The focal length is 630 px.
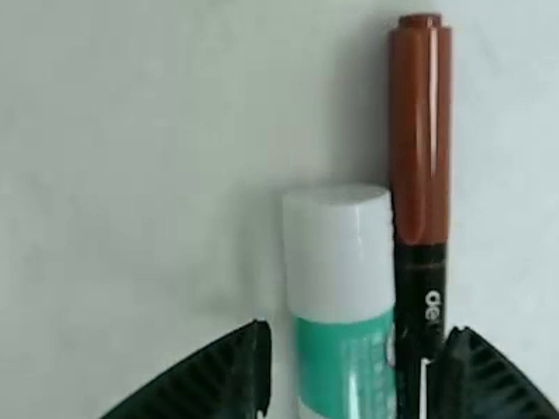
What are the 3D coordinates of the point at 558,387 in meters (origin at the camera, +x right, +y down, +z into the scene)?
(0.080, 0.051, 0.178)

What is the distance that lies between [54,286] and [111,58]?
0.054m

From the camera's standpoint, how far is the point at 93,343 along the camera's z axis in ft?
0.506

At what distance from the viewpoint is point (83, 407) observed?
159 millimetres

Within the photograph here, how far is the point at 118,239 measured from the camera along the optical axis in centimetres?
14.9

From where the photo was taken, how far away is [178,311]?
15.5 centimetres

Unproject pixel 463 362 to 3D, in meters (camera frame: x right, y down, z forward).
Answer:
(0.034, 0.028, 0.114)

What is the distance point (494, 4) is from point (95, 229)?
0.348 ft

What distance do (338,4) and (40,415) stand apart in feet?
0.394

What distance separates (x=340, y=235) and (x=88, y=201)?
0.190 feet

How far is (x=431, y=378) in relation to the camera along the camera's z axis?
14.4 cm

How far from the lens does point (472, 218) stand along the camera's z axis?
0.162 metres

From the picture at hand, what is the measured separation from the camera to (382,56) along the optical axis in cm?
14.9

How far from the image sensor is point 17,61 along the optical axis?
13.8 centimetres

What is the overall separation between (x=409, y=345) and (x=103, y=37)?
9.8 cm

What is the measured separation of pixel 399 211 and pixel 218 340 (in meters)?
0.051

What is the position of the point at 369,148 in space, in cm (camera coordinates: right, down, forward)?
(2.2, -1.5, 15.3)

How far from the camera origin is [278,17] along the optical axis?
14.3 cm
